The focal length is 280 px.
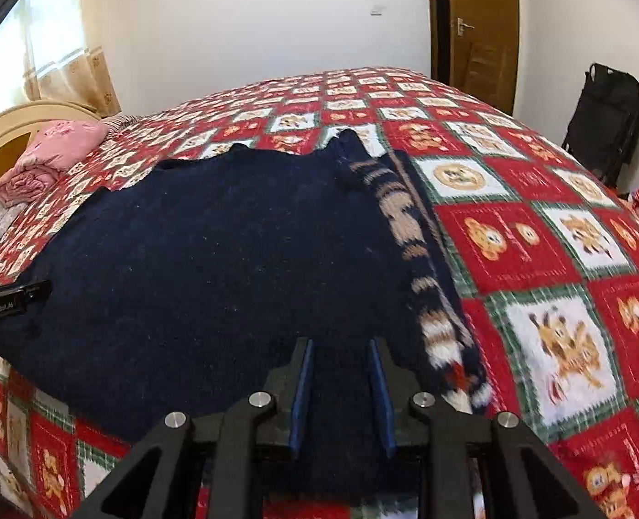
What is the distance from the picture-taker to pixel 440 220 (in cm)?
20.3

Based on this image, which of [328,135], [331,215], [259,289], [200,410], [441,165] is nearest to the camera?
[200,410]

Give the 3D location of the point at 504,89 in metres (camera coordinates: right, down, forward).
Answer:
(1.410, -1.369, 1.559)

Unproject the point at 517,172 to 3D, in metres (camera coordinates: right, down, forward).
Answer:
(0.218, -0.100, 0.246)

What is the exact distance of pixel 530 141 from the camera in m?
0.33

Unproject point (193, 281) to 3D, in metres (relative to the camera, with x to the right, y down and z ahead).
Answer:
(-0.078, 0.013, 0.162)

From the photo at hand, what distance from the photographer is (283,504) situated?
0.09 meters

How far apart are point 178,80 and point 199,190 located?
2.11 metres

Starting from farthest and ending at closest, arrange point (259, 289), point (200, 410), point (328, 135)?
point (328, 135) → point (259, 289) → point (200, 410)

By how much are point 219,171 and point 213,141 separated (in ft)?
0.76

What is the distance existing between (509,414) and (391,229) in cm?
11.2

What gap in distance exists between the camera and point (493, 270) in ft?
0.52

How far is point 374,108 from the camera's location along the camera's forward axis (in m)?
0.47

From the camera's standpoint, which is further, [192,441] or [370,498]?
[370,498]

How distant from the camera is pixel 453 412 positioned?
0.06 meters

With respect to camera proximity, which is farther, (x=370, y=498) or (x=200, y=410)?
(x=200, y=410)

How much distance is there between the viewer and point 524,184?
228 millimetres

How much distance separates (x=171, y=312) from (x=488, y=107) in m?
0.70

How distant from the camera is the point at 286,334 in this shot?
0.423ft

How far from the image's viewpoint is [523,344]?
0.394 ft

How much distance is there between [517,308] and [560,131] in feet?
7.81

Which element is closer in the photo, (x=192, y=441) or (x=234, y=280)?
(x=192, y=441)

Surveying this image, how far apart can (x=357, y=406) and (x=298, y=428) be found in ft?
0.14
